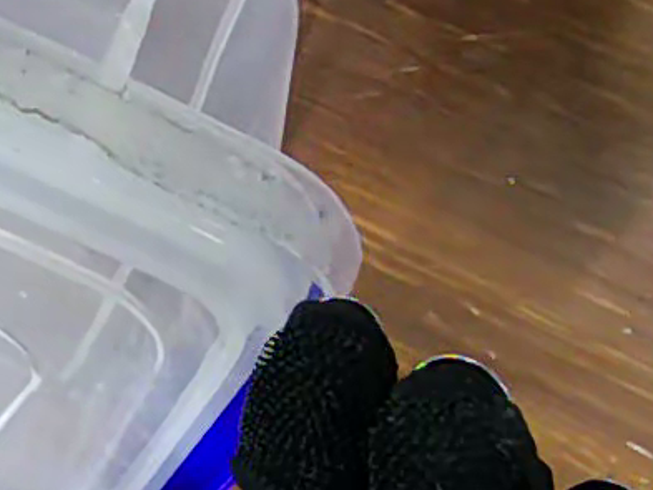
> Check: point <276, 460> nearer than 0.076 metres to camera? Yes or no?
no
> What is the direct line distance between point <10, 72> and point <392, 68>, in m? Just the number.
0.084
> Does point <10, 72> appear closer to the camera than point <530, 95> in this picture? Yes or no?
yes
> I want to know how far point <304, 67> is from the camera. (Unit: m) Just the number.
0.170
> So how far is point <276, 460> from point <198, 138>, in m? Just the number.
0.040
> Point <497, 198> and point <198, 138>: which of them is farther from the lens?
point <497, 198>
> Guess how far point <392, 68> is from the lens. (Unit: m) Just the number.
0.164
